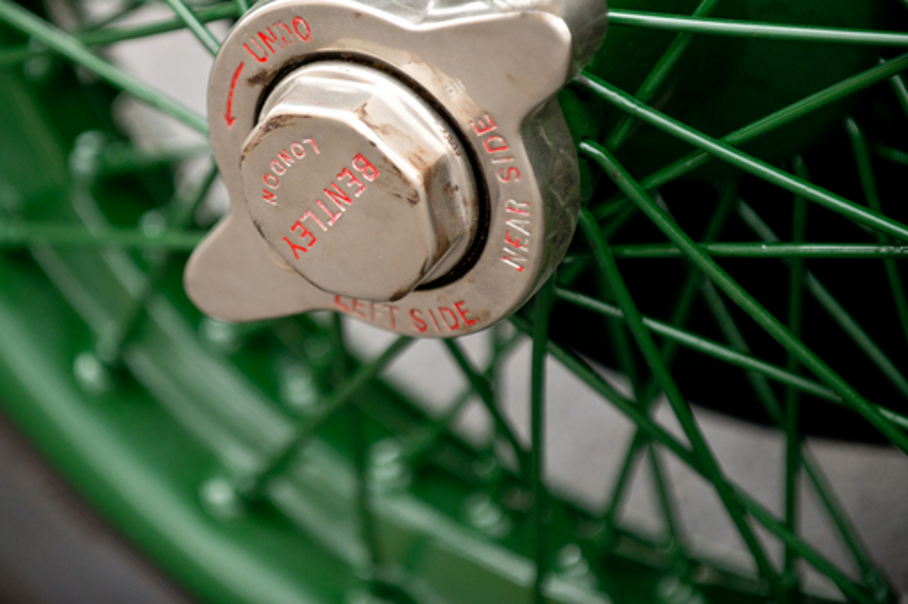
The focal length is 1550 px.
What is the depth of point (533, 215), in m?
0.496
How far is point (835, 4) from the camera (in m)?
0.586
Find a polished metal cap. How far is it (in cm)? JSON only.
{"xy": [395, 149], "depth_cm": 49.3}
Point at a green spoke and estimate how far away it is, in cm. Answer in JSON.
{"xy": [792, 401], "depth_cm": 64.8}
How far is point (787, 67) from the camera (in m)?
0.593
